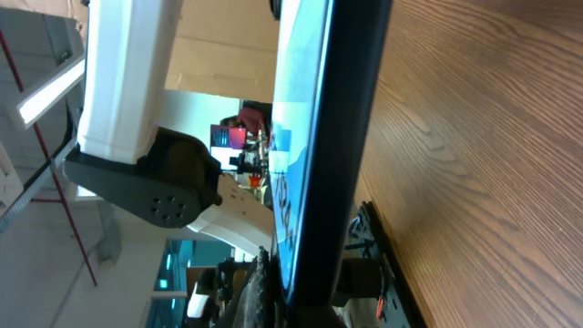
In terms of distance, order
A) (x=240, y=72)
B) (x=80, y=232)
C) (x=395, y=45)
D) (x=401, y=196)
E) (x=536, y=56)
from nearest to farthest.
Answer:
(x=536, y=56) → (x=401, y=196) → (x=395, y=45) → (x=240, y=72) → (x=80, y=232)

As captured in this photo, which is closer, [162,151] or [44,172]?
[162,151]

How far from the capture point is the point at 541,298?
10.29 inches

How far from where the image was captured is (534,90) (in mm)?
284

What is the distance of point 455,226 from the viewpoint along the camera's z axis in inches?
14.47

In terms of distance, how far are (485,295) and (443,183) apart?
0.461 ft

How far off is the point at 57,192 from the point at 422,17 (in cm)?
450.3

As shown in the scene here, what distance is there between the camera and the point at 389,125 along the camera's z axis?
0.547m

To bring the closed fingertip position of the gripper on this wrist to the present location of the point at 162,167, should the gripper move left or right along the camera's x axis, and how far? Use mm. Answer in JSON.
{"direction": "left", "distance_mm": 118}

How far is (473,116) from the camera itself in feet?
1.166

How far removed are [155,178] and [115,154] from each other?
0.039 meters

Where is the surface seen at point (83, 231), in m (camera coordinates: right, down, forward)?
(-2.867, 0.963, 4.084)

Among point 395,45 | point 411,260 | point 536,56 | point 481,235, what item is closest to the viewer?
point 536,56

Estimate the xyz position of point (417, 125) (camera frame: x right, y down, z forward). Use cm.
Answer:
(20.3, -5.9, 46.5)

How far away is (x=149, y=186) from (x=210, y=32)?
25.21 inches

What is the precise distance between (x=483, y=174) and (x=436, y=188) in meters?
0.079

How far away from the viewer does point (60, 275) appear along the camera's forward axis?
3.810 m

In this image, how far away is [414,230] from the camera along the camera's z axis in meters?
0.447

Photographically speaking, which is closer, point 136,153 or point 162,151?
point 136,153

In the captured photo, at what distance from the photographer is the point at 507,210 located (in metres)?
0.300

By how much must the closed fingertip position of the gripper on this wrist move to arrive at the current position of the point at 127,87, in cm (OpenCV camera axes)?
(-12.7, -9.5, 13.8)

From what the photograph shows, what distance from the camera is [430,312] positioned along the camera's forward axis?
0.399m

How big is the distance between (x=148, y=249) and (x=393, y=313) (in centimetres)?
483.4

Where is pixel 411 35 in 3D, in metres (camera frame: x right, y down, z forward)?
(0.209, -0.218, 0.502)

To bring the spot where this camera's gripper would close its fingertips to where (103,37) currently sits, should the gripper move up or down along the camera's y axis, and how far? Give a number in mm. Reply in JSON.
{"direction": "up", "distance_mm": 126}

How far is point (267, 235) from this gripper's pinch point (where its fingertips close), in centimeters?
26.7

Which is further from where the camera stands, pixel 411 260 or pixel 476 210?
pixel 411 260
